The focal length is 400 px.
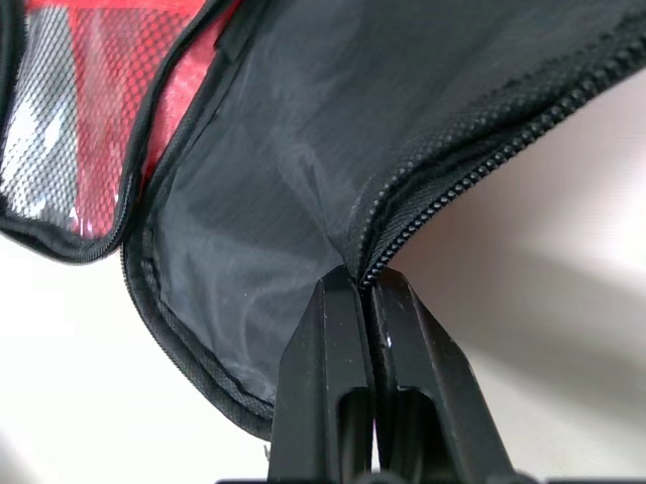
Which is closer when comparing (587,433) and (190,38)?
(587,433)

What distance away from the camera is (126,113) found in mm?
161

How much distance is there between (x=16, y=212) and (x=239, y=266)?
5.36 inches

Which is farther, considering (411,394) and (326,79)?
(326,79)

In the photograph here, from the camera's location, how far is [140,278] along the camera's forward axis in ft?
0.541

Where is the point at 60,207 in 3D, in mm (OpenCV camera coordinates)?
(-121, -16, 185)

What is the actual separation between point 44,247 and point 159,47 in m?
0.109

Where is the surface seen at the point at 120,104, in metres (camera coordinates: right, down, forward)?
(-0.081, -0.056, 0.162)

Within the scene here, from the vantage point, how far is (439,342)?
0.068 metres

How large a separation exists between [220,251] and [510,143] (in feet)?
0.333

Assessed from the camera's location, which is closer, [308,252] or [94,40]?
[308,252]

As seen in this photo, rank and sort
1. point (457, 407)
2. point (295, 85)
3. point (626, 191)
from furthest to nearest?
point (295, 85), point (626, 191), point (457, 407)

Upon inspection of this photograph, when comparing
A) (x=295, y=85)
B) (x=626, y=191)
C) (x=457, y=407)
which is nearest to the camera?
(x=457, y=407)

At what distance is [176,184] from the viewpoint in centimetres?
15.9

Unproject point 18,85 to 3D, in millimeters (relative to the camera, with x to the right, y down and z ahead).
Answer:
(-144, -75, 189)

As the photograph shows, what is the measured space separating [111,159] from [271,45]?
85mm

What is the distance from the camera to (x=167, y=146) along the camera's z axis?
158 millimetres

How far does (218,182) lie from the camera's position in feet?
0.485

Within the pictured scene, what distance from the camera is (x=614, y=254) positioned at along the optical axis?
98 millimetres

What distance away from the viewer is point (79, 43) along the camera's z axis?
171 millimetres

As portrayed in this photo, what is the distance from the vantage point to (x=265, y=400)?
0.123 metres

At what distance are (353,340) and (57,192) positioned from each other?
17.9 cm

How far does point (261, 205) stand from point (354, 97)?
4.6 cm
